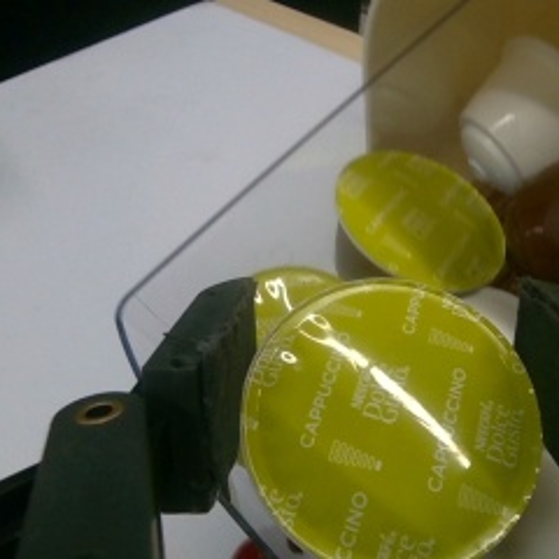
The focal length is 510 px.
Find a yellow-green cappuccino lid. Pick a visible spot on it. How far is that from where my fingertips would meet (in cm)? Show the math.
Where the fingertips would meet: at (379, 308), depth ≈ 11.2 cm
Yellow-green cappuccino lid: at (392, 432), depth ≈ 8.5 cm
Forward = object depth - fingertip depth = 8.5 - 11.2 = -2.7 cm
Right of the fingertips ≈ 0.0 cm
Down from the fingertips ≈ 1.9 cm
Straight-line distance = sqrt(forward^2 + right^2 + down^2) = sqrt((-2.7)^2 + 0.0^2 + 1.9^2) = 3.3 cm
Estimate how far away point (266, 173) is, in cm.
36.9
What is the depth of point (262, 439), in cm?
8.4
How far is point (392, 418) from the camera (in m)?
0.086
